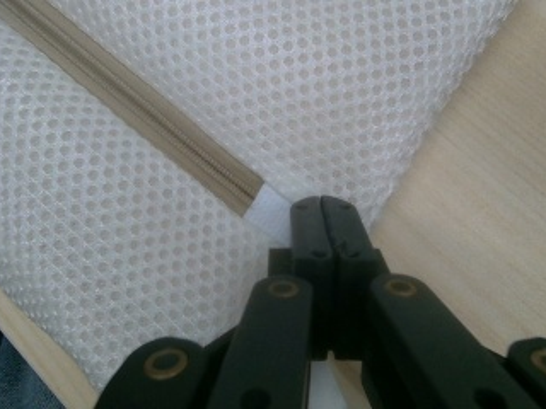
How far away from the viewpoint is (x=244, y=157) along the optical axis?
95mm

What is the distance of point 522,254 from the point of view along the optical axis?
0.341ft

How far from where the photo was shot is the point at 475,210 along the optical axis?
0.349 ft

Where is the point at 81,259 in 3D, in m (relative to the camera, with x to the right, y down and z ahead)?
(-0.047, 0.014, 0.092)

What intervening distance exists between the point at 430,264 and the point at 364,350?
46 mm

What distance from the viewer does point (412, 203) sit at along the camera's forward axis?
0.11 m

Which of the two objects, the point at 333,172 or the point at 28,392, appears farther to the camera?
the point at 28,392

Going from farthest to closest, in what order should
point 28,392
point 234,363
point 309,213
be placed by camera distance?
point 28,392 > point 309,213 > point 234,363

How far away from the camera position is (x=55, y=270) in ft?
0.31

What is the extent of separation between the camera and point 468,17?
0.350 feet

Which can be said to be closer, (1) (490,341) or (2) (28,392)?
(1) (490,341)

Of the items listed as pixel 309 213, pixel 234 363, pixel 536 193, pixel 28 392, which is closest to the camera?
pixel 234 363

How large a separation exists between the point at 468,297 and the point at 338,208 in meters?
0.05

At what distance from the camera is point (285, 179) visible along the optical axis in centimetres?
9.3

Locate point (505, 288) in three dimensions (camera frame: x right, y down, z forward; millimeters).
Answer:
(67, 24, 104)

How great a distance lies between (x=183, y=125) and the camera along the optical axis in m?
0.11

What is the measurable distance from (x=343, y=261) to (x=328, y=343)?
0.02 m

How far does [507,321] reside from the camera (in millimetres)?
103

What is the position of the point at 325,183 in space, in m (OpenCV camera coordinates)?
(0.013, -0.005, 0.093)

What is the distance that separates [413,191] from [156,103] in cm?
8.3

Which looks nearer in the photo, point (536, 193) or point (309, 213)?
point (309, 213)

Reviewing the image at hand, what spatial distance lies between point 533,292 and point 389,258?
41mm
